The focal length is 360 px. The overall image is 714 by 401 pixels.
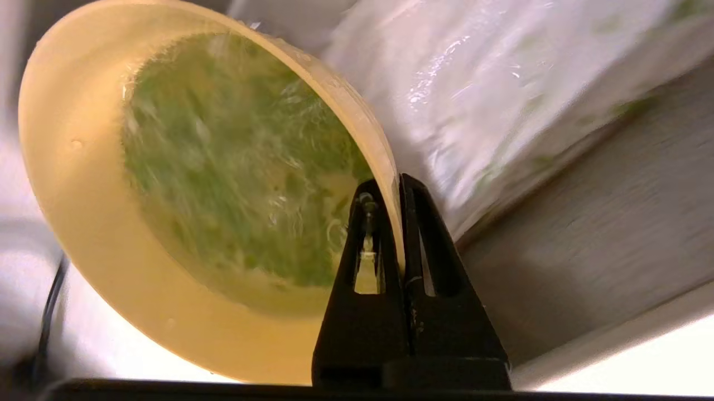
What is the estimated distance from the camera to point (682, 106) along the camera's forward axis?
0.931 ft

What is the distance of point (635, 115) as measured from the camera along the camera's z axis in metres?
0.314

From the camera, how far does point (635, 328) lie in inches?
7.82

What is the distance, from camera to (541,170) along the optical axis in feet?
1.156

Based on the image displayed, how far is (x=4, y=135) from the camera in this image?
0.253 metres
